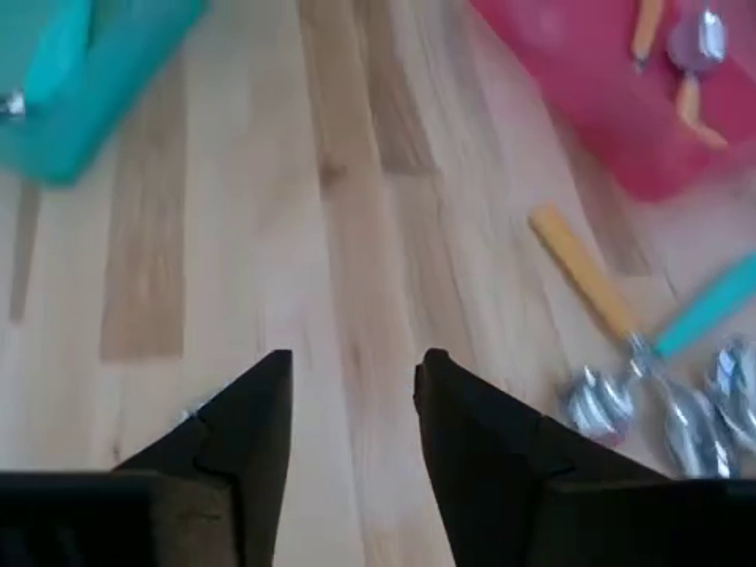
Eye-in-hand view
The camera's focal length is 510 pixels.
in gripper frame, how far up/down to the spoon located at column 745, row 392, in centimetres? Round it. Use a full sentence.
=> The up/down move of the end effector in its own frame that lines it up with the spoon located at column 745, row 392 is 10 cm down.
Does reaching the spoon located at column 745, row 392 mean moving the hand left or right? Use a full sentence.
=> In this image, the spoon located at column 745, row 392 sits on the gripper's right.
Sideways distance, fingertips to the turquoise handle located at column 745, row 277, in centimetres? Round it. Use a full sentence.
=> Compared with the fingertips, the turquoise handle located at column 745, row 277 sits off to the side by 26 cm to the right.
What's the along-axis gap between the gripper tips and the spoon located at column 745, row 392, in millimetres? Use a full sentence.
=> The forward offset of the spoon located at column 745, row 392 from the gripper's fingertips along the tool axis is 150 mm.
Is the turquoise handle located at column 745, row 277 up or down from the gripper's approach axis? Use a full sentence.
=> In the end effector's frame, the vertical direction toward the turquoise handle located at column 745, row 277 is down.
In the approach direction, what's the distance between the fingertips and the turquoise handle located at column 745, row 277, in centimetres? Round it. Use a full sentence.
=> Along where the gripper points, the separation between its tips and the turquoise handle located at column 745, row 277 is 20 cm.
